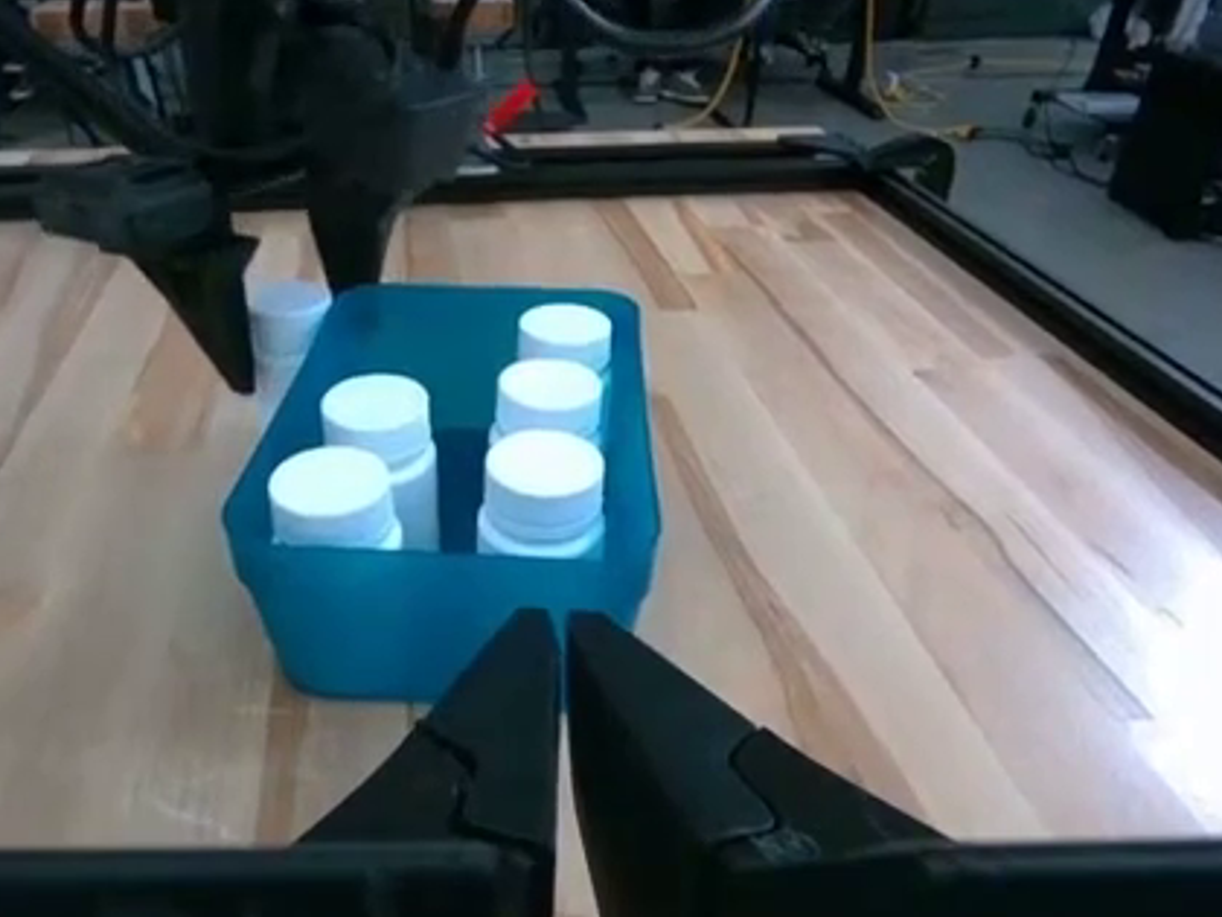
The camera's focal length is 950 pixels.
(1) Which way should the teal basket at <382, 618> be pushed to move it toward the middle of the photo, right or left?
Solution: right
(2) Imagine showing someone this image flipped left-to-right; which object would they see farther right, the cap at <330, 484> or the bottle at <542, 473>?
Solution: the cap
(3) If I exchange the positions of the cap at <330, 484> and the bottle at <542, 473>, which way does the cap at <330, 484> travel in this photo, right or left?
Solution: right
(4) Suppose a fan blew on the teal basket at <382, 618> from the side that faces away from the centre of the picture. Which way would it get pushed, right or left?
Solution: right
